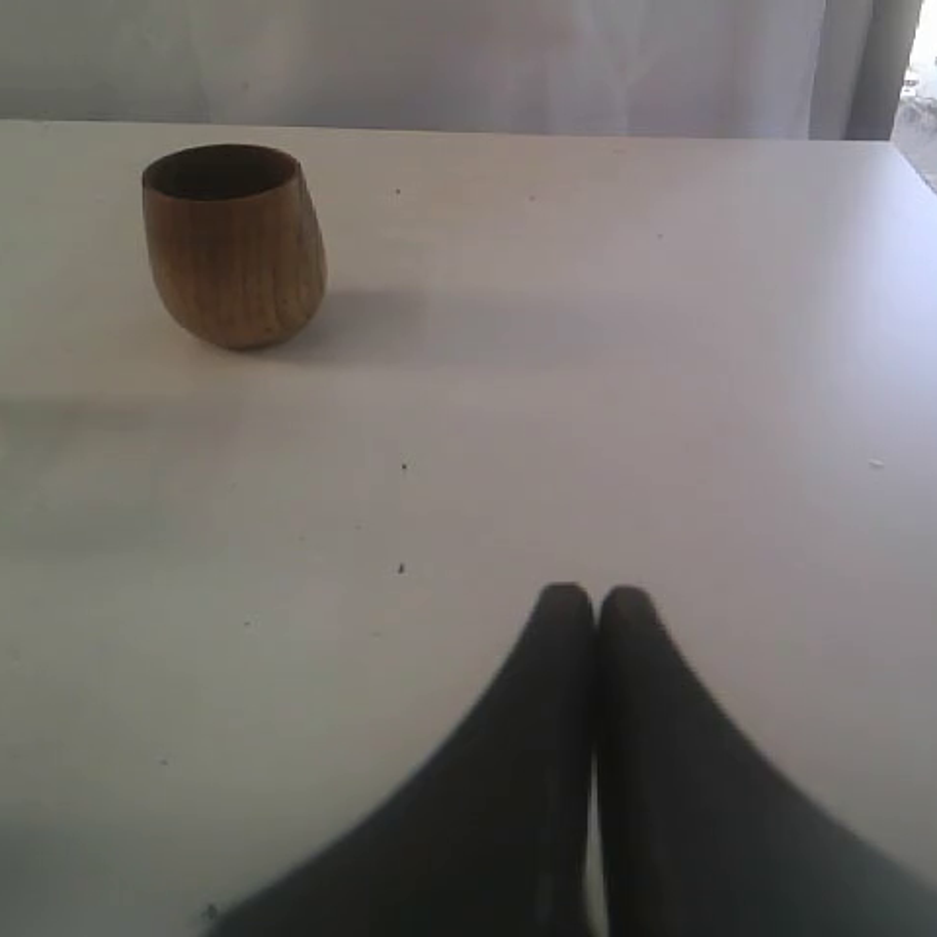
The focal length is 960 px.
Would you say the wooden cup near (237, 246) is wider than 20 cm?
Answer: No.
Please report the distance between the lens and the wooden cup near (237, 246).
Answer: Around 41.8 cm.
